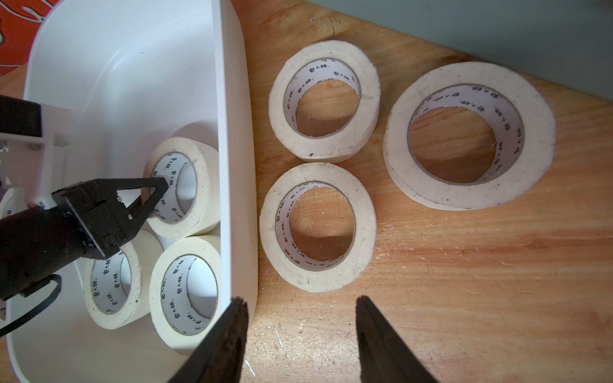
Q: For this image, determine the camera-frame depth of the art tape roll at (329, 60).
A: 22.5 cm.
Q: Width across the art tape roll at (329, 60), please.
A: 11.6 cm.
